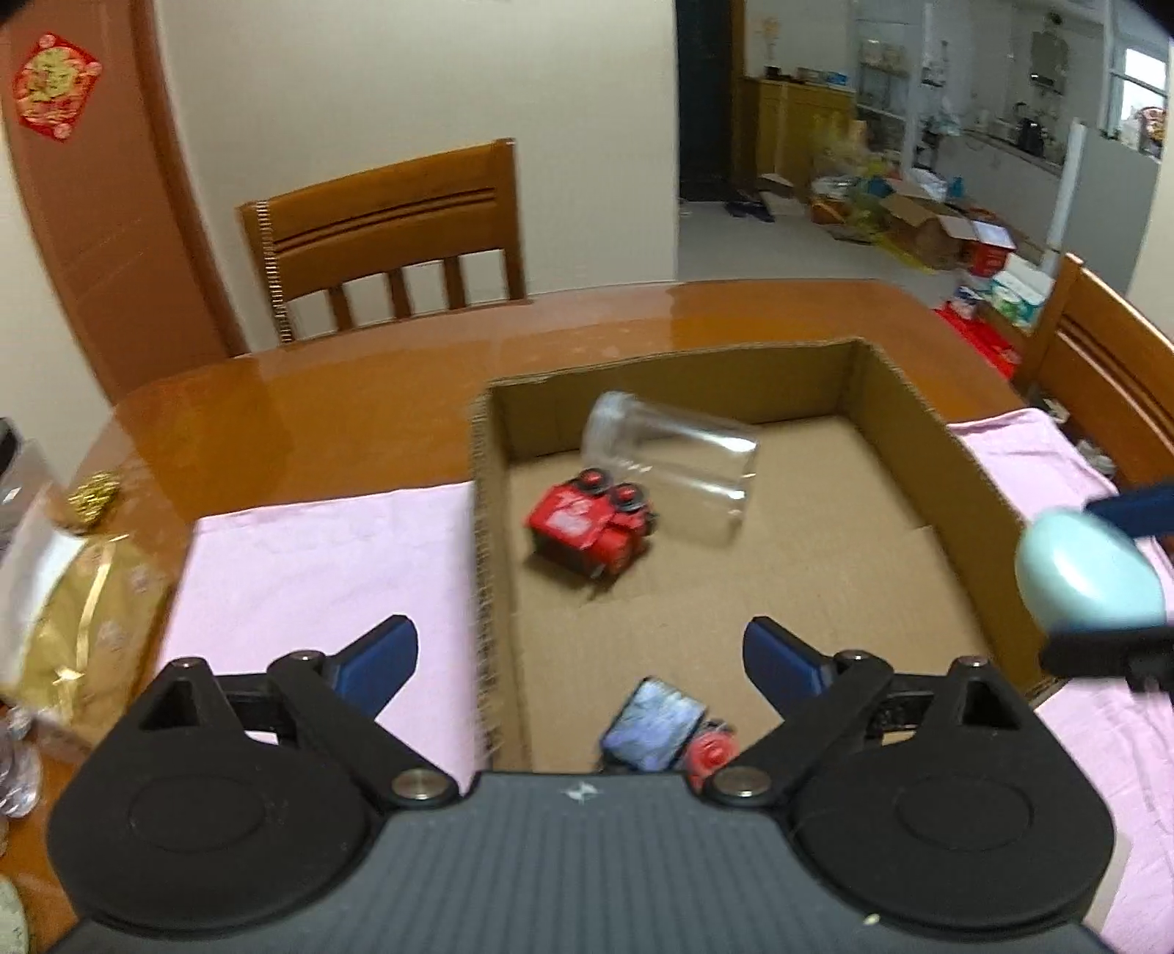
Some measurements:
Query: How much is the width of the red toy train, in centimeters?
Result: 5.6 cm
Query: From where this photo was taken, how far away is the red toy train, in centimeters?
Result: 25.8 cm
Query: How far does the pink cloth at (275, 581) lie from the point of view of this shot, in centimeters?
Result: 29.2 cm
